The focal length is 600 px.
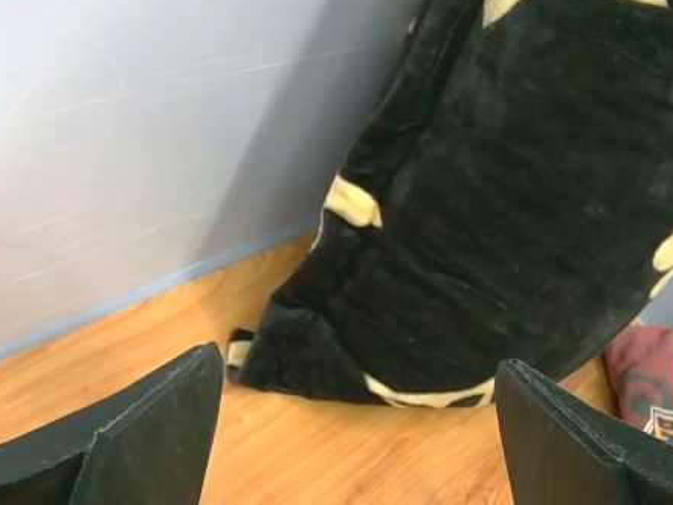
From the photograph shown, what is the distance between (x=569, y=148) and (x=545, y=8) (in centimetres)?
8.7

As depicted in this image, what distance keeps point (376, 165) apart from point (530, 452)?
1.165ft

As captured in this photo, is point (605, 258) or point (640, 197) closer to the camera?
point (640, 197)

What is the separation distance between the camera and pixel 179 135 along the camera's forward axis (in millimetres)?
454

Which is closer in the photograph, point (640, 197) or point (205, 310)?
point (640, 197)

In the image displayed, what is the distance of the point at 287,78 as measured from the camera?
1.605ft

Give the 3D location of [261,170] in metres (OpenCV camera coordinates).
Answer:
(-0.069, -0.075, 0.559)

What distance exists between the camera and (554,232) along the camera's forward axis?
409 millimetres

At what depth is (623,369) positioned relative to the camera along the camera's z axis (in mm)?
675

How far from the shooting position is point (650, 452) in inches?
3.29

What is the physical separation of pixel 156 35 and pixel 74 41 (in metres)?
0.052

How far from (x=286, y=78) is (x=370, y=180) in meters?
0.111

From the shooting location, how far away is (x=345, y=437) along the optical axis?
0.548 meters

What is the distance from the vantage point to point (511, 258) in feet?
1.397

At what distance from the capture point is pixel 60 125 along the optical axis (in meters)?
0.377

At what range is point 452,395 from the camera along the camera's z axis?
0.508 meters

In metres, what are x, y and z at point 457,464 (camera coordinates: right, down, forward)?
(0.118, 0.207, 0.566)

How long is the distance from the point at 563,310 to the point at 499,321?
0.049 m

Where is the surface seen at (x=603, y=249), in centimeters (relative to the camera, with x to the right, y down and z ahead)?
(18.8, -0.2, 41.2)

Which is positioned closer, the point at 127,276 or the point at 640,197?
the point at 640,197

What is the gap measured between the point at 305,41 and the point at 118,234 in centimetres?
21.4

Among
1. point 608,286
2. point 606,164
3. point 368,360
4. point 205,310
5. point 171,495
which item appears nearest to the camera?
point 171,495

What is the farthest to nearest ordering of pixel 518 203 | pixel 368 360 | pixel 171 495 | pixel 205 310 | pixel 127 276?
1. pixel 205 310
2. pixel 127 276
3. pixel 368 360
4. pixel 518 203
5. pixel 171 495
